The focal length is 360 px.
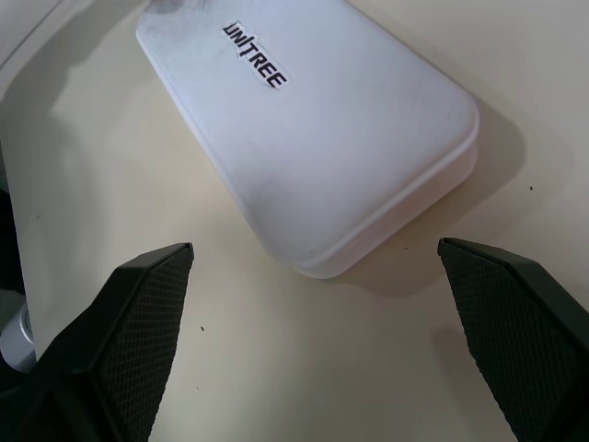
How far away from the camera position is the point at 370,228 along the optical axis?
112mm

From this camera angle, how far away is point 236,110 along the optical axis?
0.144 metres

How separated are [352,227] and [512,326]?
0.050 meters

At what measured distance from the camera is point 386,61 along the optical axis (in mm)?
124

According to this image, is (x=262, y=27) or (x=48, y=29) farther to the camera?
(x=48, y=29)

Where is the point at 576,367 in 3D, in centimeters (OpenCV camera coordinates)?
(4.4, 2.3, 5.5)

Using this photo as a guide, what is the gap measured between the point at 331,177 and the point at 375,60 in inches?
1.85

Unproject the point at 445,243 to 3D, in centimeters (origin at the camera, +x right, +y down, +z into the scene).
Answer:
(4.2, 0.6, 9.7)

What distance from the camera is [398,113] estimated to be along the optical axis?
11.4cm

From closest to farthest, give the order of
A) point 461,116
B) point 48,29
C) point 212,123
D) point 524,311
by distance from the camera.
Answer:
point 524,311 → point 461,116 → point 212,123 → point 48,29

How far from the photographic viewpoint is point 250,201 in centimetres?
12.6

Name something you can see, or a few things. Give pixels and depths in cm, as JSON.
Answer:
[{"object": "box", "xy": [314, 119], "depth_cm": 12.6}]

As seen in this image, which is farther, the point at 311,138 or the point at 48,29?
the point at 48,29

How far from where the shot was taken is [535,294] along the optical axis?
0.065 m

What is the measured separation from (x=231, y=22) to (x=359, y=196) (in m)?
0.113

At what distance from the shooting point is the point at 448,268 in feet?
0.318

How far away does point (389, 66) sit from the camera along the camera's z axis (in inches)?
4.83
